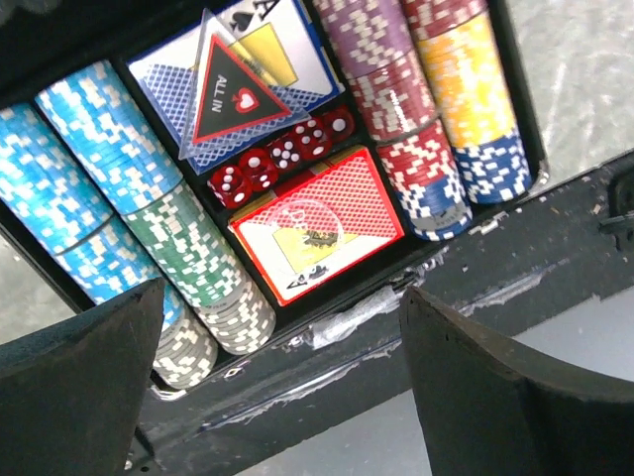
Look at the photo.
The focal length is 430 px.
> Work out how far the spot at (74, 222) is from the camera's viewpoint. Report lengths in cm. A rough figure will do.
I'd estimate 21 cm.
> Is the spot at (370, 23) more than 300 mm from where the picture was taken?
Nope
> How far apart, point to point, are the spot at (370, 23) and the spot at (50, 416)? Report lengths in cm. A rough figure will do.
Roughly 21 cm in a straight line.
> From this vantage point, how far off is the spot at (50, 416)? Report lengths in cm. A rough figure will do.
Roughly 8 cm from the viewpoint.
